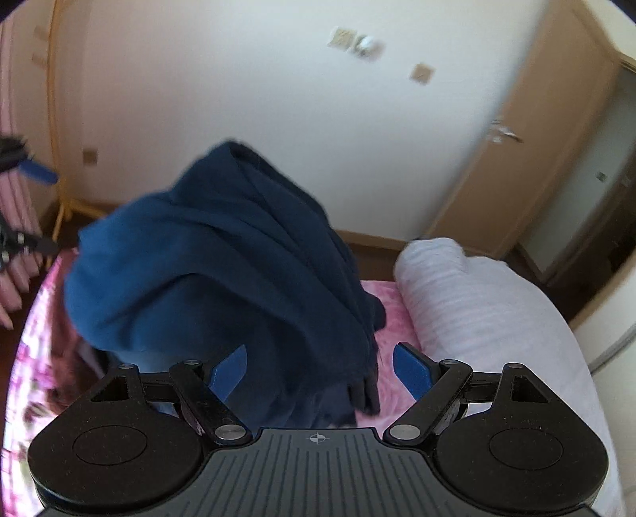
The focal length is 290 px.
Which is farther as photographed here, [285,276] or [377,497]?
[285,276]

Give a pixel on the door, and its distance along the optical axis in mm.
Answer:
[537,139], 1261 mm

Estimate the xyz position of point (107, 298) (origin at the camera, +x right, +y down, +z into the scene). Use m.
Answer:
(-0.228, 0.026, 0.278)

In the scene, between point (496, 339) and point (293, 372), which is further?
point (496, 339)

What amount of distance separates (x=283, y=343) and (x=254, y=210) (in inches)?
5.32

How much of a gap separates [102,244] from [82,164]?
1225mm

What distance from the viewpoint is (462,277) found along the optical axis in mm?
611

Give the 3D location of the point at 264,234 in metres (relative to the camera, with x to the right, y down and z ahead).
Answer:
(-0.045, -0.039, 0.285)

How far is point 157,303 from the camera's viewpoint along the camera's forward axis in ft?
0.855

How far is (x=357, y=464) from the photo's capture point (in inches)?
1.90

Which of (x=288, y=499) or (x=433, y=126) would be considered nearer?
(x=288, y=499)

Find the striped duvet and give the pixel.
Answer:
(477, 310)

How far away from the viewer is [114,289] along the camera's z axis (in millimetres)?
275

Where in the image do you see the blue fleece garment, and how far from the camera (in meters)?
[223,271], 0.264 meters

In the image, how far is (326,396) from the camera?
1.274 feet

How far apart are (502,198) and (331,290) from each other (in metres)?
1.783

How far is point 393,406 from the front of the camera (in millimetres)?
516

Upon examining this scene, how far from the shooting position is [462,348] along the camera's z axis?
1.680ft

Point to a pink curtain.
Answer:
(8,121)

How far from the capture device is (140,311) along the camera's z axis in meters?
0.267

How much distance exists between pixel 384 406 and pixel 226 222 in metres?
0.437

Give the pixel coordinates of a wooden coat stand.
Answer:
[52,121]
